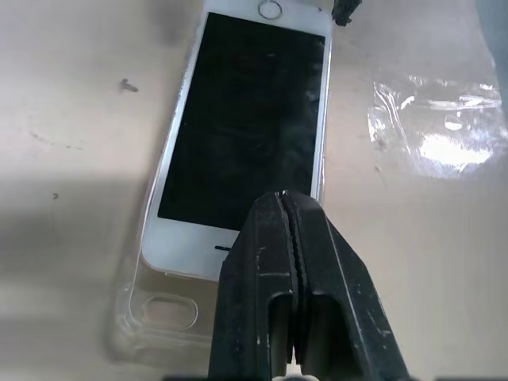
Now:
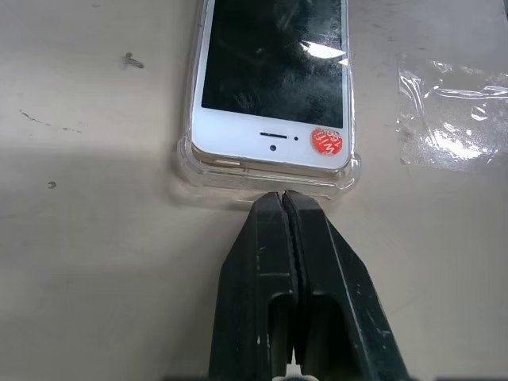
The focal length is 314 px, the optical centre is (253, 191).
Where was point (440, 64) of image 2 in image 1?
[415, 78]
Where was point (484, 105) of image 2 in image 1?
[458, 115]
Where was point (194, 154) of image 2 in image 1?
moved
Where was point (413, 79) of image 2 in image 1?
[388, 93]
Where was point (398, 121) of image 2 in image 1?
[373, 132]
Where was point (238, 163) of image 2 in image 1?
moved
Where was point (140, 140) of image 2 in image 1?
[133, 157]
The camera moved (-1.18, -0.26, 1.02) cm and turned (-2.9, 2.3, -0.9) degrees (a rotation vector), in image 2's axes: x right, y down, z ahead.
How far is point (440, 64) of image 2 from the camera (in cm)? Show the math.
Same point in image 1: (415, 78)
Lens distortion: small
Without the rotation = (415, 78) rotated by (2.9, -2.3, 0.9) degrees = (404, 65)
Shift in x = 404 − 440 = -36 px
Pixels from centre = 404 − 253 = 151 px
Depth = (focal length × move right − pixels from centre × move ahead) / shift = (314 × (-1.18) − 151 × 1.02) / (-36) = (-370.52 − 154.02) / (-36) = -524.54 / (-36) = 14.6 cm
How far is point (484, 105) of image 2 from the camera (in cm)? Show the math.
Same point in image 1: (458, 115)
Lens distortion: small
Without the rotation = (458, 115) rotated by (2.9, -2.3, 0.9) degrees = (444, 103)
Shift in x = 444 − 484 = -40 px
Pixels from centre = 444 − 253 = 191 px
Depth = (focal length × move right − pixels from centre × move ahead) / shift = (314 × (-1.18) − 191 × 1.02) / (-40) = (-370.52 − 194.82) / (-40) = -565.34 / (-40) = 14.1 cm
